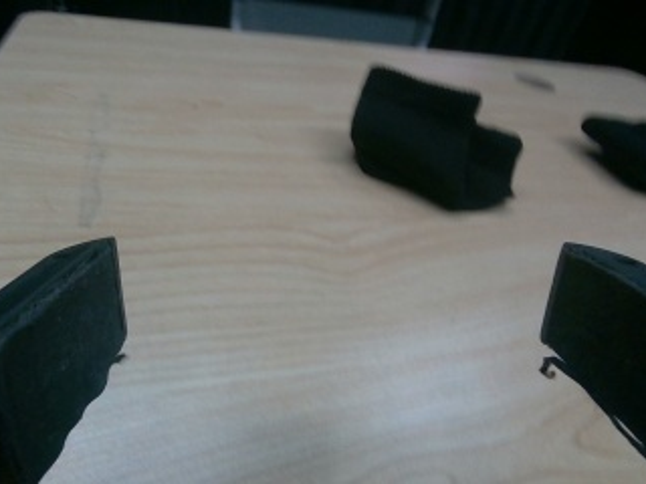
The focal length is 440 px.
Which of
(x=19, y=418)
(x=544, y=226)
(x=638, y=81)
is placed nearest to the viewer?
(x=19, y=418)

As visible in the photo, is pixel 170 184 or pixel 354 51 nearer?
pixel 170 184

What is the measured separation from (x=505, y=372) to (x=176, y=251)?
151mm

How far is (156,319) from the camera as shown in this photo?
166 millimetres

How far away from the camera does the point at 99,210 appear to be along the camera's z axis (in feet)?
0.679

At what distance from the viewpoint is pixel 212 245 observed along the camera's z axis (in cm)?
20.6

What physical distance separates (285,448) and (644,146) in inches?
13.89

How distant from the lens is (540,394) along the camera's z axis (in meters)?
0.179

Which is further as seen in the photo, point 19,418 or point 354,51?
point 354,51

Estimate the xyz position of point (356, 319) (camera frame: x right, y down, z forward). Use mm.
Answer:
(14, 33, 189)

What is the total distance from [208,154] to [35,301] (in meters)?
0.218

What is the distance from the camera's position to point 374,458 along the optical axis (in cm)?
14.4

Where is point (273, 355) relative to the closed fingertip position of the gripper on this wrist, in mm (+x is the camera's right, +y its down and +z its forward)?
(-21, 36, 52)

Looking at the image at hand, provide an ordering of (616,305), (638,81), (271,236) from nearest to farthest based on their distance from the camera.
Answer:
(616,305) → (271,236) → (638,81)

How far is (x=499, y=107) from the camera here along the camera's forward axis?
1.450 feet

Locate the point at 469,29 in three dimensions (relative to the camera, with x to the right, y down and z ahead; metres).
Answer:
(0.568, -0.832, 1.748)

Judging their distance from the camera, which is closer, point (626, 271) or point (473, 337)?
point (626, 271)

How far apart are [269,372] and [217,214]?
9.6 centimetres

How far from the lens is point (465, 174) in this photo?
0.910 ft

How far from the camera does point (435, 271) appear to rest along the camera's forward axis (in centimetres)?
22.5

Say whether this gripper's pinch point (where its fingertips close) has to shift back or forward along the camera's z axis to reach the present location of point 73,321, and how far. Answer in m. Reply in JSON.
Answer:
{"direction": "back", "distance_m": 0.046}

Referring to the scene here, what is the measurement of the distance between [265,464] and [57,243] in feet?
0.431

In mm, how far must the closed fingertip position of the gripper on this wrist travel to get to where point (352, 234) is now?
122

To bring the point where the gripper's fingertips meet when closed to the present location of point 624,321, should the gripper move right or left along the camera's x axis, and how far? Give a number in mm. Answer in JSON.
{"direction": "right", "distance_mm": 49}

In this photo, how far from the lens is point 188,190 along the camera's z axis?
0.234 metres

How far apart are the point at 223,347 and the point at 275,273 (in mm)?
48

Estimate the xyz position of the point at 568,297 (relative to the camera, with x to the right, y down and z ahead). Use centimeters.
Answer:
(4.7, 1.1, 8.8)
